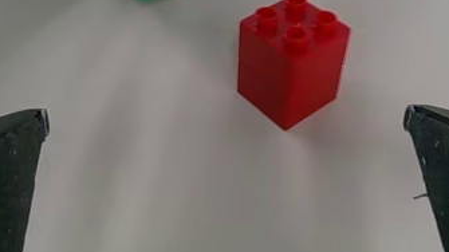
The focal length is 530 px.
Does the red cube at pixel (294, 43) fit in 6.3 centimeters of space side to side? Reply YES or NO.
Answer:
YES
